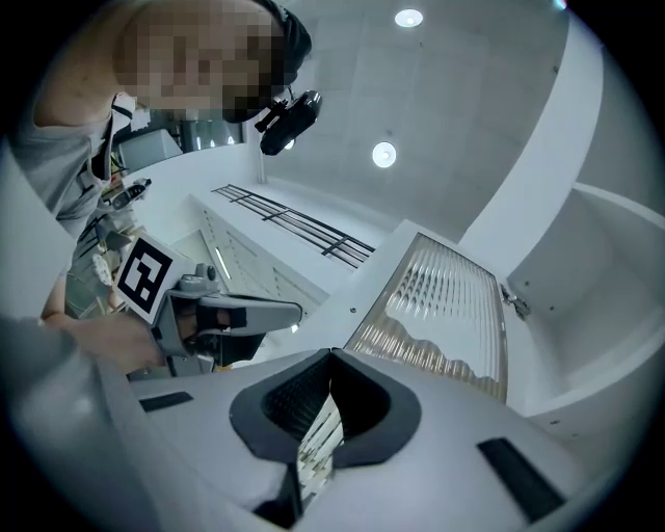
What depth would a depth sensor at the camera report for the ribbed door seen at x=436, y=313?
0.18m.
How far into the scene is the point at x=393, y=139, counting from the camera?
2.61m.
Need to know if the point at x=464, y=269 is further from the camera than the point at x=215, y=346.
Yes.
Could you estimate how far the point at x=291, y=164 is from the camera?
3.85m.
